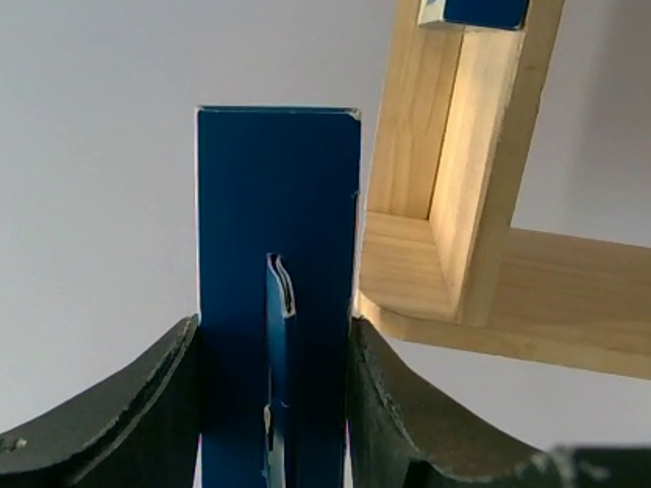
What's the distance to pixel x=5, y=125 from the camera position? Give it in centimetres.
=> 60.1 cm
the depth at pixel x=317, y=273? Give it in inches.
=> 5.1 in
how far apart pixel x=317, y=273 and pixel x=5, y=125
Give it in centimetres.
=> 58.4 cm
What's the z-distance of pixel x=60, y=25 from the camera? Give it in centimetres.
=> 56.7 cm
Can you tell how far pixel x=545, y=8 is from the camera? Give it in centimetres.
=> 26.8 cm
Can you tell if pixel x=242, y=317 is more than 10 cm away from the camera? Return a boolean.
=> True
